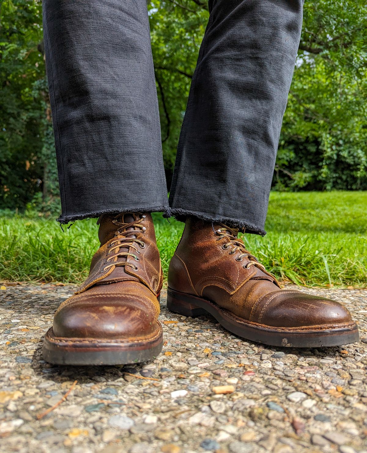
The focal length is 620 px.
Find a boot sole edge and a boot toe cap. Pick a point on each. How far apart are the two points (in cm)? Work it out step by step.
Boot sole edge: at (101, 350), depth ~ 52.8 cm
Boot toe cap: at (106, 317), depth ~ 54.7 cm
Difference in the image plane ~ 2.5 cm
Depth difference = 54.7 - 52.8 = 1.9 cm
Total distance = sqrt(difference in the image plane**2 + depth difference**2) = sqrt(2.5**2 + 1.9**2) = 3.1 cm
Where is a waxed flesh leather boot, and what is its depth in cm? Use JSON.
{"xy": [249, 293], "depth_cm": 65.6}
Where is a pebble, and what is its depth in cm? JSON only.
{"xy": [336, 437], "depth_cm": 46.7}
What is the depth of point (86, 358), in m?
0.526
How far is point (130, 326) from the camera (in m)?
0.547
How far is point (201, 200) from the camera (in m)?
0.700
